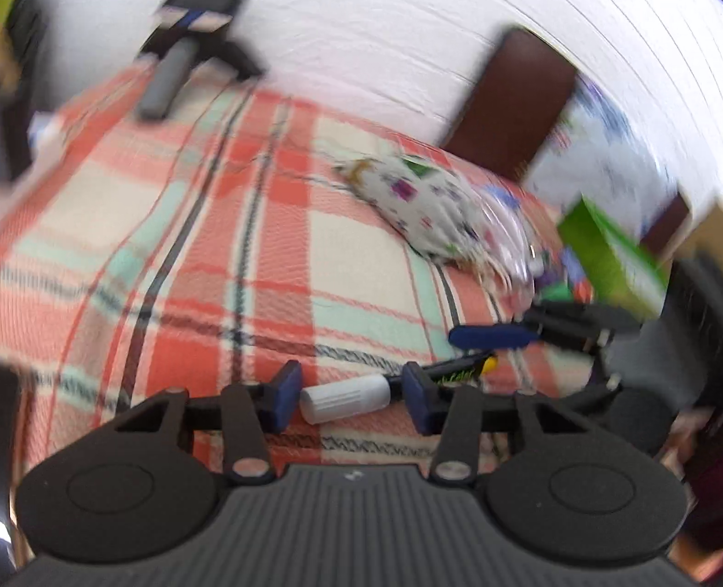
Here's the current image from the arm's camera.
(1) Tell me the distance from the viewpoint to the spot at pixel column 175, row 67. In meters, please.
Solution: The distance from the camera to the spot at pixel column 175, row 67 is 0.248 m.
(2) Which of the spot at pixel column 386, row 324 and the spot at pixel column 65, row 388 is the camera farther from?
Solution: Of the spot at pixel column 386, row 324 and the spot at pixel column 65, row 388, the one with the larger depth is the spot at pixel column 386, row 324.
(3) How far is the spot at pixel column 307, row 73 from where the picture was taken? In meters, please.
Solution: Relative to the camera, the spot at pixel column 307, row 73 sits at a depth of 0.406 m.
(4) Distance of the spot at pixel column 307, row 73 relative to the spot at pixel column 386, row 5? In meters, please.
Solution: The Euclidean distance from the spot at pixel column 386, row 5 to the spot at pixel column 307, row 73 measures 0.150 m.
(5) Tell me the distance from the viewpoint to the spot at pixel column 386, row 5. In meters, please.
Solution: The spot at pixel column 386, row 5 lies at roughly 0.338 m from the camera.
